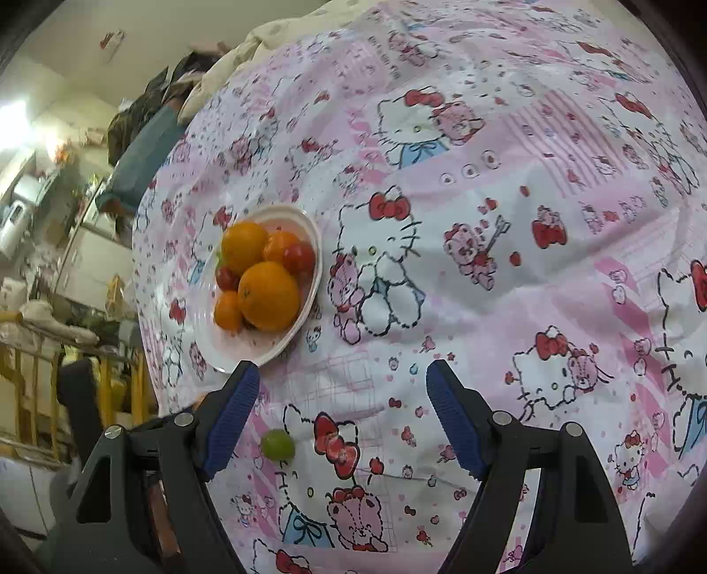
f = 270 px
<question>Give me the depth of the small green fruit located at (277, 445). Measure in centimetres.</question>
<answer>roughly 20.6 centimetres</answer>
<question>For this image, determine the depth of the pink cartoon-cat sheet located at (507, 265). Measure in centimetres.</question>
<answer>roughly 16.6 centimetres</answer>
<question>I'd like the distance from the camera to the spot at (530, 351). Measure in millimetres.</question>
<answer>roughly 144 millimetres</answer>
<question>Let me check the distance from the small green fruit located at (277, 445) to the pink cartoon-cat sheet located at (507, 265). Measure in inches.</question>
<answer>roughly 9.2 inches</answer>
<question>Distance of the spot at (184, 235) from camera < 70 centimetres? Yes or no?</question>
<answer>yes</answer>
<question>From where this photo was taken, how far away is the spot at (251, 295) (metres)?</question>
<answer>roughly 0.228 metres</answer>
